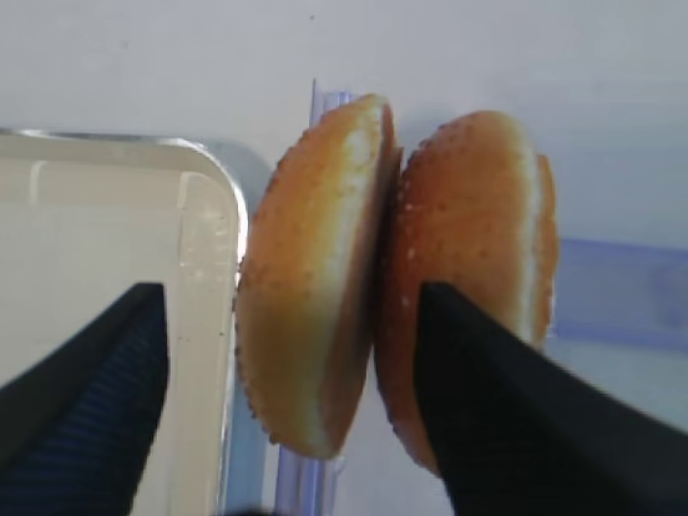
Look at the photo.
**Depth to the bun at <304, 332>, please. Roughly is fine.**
About 12 centimeters.

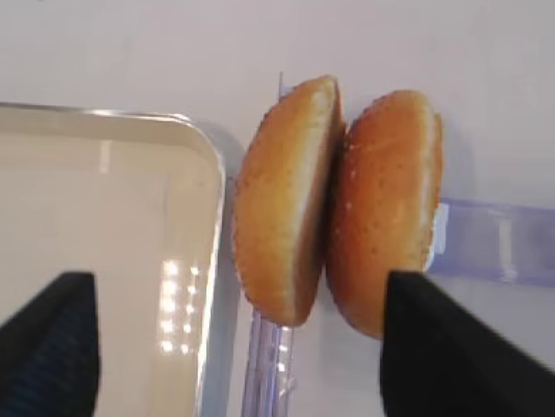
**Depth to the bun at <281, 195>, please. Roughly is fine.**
About 22 centimeters.

